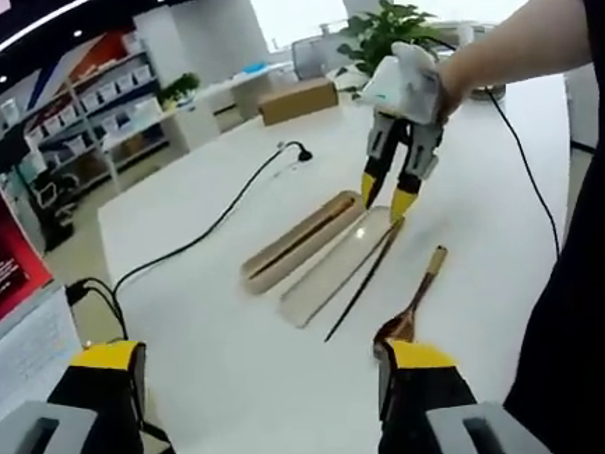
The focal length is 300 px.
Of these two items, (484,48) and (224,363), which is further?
(224,363)

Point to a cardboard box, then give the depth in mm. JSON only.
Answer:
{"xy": [299, 99], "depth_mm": 1023}

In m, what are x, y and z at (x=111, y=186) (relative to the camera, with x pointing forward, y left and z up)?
(4.145, 3.179, 0.644)

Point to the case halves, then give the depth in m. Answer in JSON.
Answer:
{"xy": [303, 239], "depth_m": 0.461}

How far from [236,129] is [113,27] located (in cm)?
521.6

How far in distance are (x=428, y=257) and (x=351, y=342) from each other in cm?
15.8

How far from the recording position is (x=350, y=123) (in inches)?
33.50

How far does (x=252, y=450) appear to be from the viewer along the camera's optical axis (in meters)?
0.230

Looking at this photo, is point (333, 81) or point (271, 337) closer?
point (271, 337)

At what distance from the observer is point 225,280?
0.449 metres

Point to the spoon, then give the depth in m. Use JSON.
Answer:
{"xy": [415, 305], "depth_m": 0.319}

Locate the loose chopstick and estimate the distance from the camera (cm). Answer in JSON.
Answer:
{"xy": [366, 280], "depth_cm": 37.8}

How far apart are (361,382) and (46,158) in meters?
5.910

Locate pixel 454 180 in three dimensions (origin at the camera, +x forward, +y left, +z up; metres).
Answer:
(0.488, -0.283, 0.080)

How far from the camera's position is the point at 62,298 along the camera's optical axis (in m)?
0.301

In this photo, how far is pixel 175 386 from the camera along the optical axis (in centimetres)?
30.7

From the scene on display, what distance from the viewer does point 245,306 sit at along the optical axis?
1.302 feet

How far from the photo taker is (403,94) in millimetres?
244

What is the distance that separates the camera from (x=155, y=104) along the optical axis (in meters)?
2.828

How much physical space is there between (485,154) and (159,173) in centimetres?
103.8

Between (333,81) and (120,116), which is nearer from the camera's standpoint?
(333,81)

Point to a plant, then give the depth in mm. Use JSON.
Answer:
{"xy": [394, 32], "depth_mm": 919}
